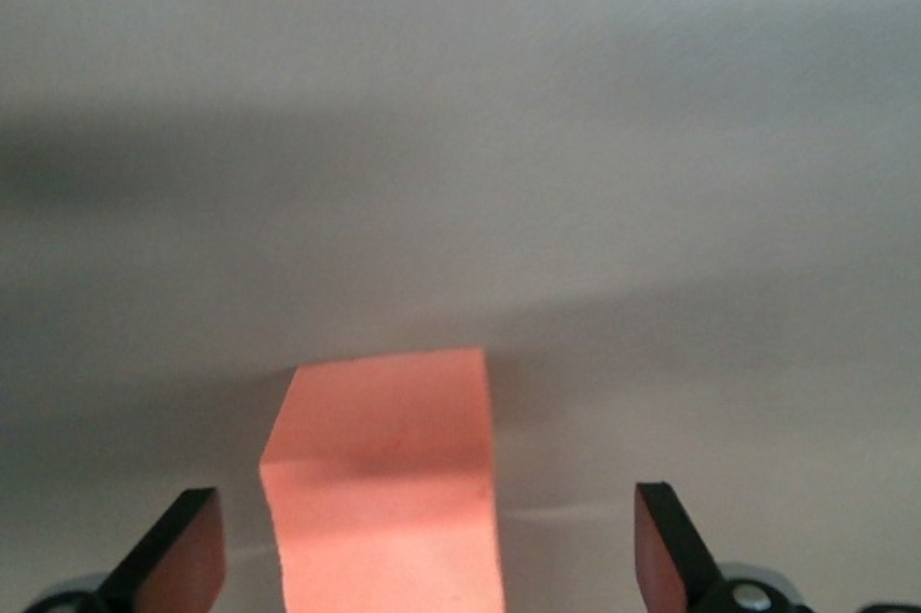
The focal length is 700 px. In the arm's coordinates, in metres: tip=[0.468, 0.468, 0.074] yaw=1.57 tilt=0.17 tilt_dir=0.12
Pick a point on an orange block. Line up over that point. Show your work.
Orange block: at (379, 454)
Spot straight below the gripper: (435, 419)
Gap right in the image ≈ -0.015 m
Gap up in the image ≈ -0.004 m
Image right, in the arm's axes = (cos(yaw), sin(yaw)) = (cos(1.57), sin(1.57)) = (0.001, 1.000)
Image up, in the arm's axes = (-sin(yaw), cos(yaw)) = (-1.000, 0.001)
Move = gap right * image right + gap up * image up = -0.015 * (0.001, 1.000) + (-0.004) * (-1.000, 0.001) = (0.004, -0.015) m
Goal = tip + move = (0.468, 0.468) + (0.004, -0.015) = (0.472, 0.453) m
Length of the move = sqrt(0.004^2 + (-0.015)^2) = 0.016 m
Lined up already (within 0.02 m)? 0.016 < 0.02, so yes
